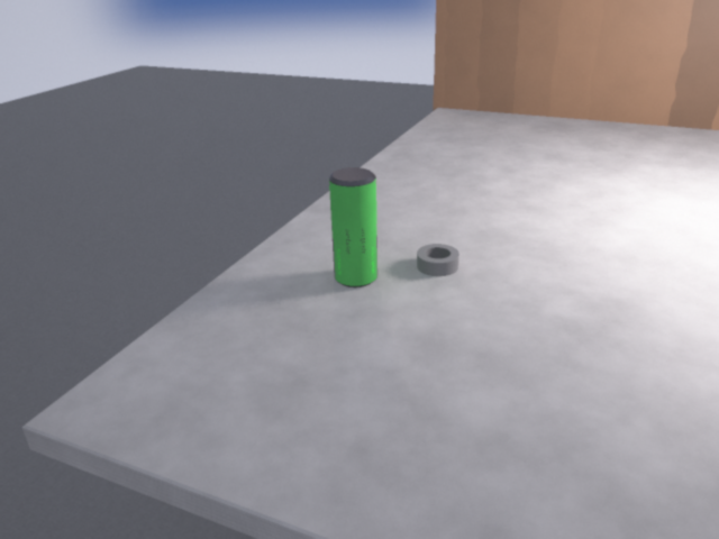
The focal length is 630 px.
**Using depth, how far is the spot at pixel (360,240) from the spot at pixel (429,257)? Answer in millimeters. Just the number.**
103

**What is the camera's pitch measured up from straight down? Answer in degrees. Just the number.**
62

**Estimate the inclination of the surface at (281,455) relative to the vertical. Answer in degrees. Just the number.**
90

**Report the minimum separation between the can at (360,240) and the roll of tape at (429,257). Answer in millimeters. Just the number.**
53

